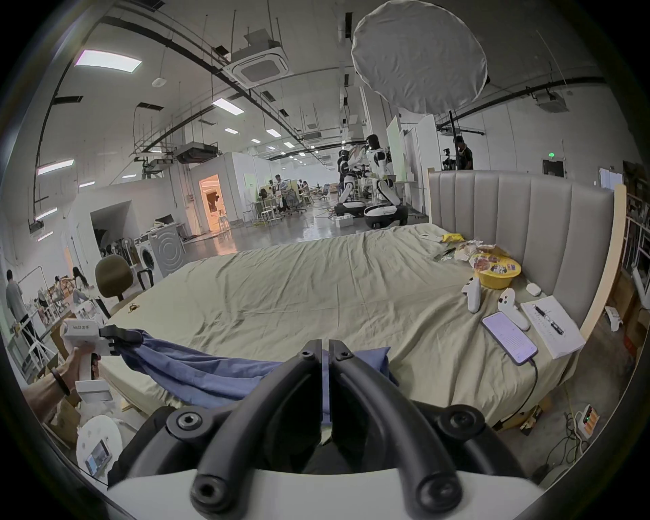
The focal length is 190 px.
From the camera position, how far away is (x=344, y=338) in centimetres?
42.7

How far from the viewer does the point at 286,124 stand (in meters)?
6.559

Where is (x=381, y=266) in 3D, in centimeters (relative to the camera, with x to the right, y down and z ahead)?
(22.1, 2.4, 73.9)

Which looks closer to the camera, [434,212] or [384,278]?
[384,278]

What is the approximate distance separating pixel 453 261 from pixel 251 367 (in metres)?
0.763

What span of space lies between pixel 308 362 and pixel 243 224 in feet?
24.338

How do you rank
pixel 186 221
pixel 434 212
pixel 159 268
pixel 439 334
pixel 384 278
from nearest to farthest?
1. pixel 439 334
2. pixel 384 278
3. pixel 434 212
4. pixel 159 268
5. pixel 186 221

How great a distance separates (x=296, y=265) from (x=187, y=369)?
2.101 ft

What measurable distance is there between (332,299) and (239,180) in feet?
24.614

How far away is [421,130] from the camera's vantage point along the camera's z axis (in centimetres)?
245.8

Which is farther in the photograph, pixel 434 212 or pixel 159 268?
pixel 159 268

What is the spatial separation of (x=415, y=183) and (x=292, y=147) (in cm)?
561.0

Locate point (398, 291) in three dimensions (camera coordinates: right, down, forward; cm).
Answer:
(22.5, 9.7, 56.0)

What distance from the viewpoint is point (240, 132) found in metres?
6.234

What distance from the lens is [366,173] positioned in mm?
2663

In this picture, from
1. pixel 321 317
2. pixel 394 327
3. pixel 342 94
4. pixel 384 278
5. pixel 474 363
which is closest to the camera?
pixel 474 363

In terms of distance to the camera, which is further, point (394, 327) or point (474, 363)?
point (394, 327)

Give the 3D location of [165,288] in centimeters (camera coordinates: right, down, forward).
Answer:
(-98.0, 17.6, 89.9)

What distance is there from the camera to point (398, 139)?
3.359 meters

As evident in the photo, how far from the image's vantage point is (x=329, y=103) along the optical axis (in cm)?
620.4

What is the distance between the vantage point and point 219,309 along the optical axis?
0.614m

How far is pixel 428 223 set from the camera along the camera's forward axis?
3.827 feet

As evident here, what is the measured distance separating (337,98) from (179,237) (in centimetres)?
750.4
